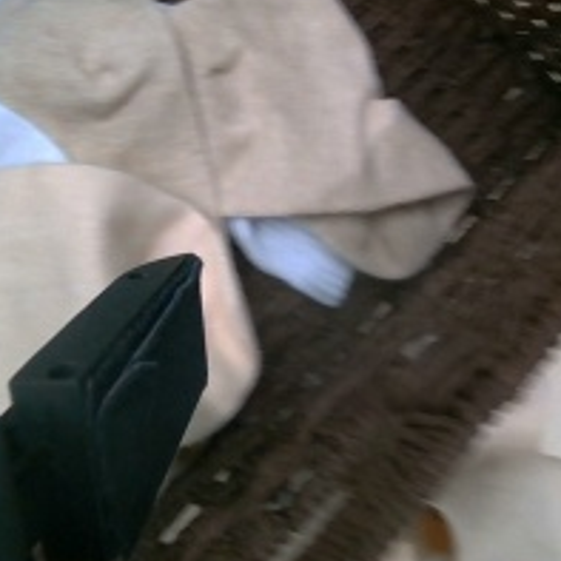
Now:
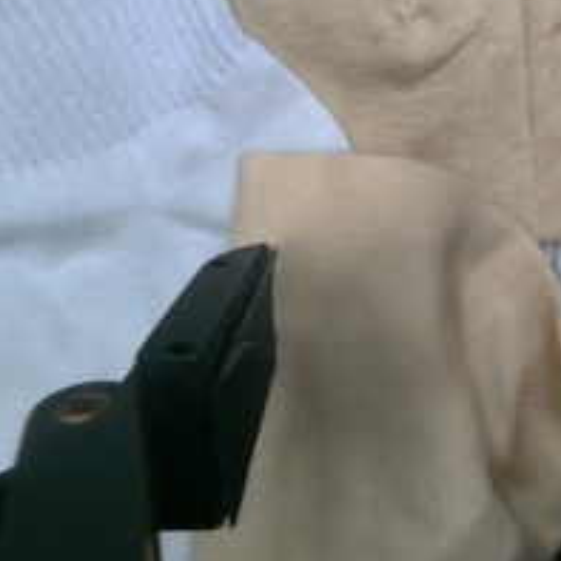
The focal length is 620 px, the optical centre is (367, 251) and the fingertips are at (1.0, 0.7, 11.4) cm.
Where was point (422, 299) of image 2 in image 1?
[93, 251]
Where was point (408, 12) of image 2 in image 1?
[92, 69]
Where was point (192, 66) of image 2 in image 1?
out of view
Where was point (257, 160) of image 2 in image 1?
out of view
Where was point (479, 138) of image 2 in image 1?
[164, 149]
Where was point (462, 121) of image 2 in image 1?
[149, 138]
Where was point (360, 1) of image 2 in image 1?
[57, 65]
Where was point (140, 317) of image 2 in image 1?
out of view
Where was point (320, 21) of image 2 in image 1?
[33, 79]
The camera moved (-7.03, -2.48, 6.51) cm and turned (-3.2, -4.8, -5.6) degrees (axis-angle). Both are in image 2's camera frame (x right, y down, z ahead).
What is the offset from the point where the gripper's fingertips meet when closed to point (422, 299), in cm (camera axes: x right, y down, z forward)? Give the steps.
In image 1: (93, 251)
Lens distortion: small
Without the rotation = (93, 251) rotated by (3.2, 4.8, 5.6) degrees = (155, 193)
Shift in x = 155 - 422 = -267 px
Pixels from centre = 155 - 367 = -212 px
Depth = (focal length * move right - pixels from centre * move ahead) / shift = (620 * (-7.03) - (-212) * 6.51) / (-267) = (-4358.6 - (-1380.12)) / (-267) = -2978.48 / (-267) = 11.2 cm
Right of the camera = (x - centre x) * depth / focal length = (422 - 367) * 11.2 / 620 = 1.0 cm
Down from the camera = (y - centre y) * depth / focal length = (299 - 251) * 11.2 / 620 = 0.9 cm
From the fingertips = (right, down, depth) - fingertips = (1.0, 0.9, 11.2) - (1.0, 0.7, 11.4) = (0.0, 0.2, -0.2) cm
Is that point where the fingertips would close? yes
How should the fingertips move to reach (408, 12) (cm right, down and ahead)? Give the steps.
In image 1: (92, 69)
Lens distortion: small
Without the rotation = (92, 69) rotated by (3.2, 4.8, 5.6) degrees = (168, 14)
Shift in x = 168 - 408 = -240 px
Pixels from centre = 168 - 367 = -199 px
Depth = (focal length * move right - pixels from centre * move ahead) / shift = (620 * (-7.03) - (-199) * 6.51) / (-240) = (-4358.6 - (-1295.49)) / (-240) = -3063.11 / (-240) = 12.8 cm
Right of the camera = (x - centre x) * depth / focal length = (408 - 367) * 12.8 / 620 = 0.8 cm
Down from the camera = (y - centre y) * depth / focal length = (12 - 251) * 12.8 / 620 = -4.9 cm
From the fingertips = (right, down, depth) - fingertips = (0.8, -4.9, 12.8) - (1.0, 0.7, 11.4) = (-0.2, -5.6, 1.4) cm
Is that point where the fingertips would close? no
